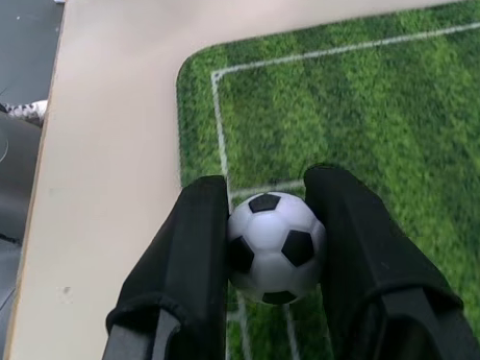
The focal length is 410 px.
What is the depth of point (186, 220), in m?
0.07
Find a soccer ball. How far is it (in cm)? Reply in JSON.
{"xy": [275, 232], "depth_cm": 7.8}
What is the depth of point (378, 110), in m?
0.14
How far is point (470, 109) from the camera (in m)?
0.13
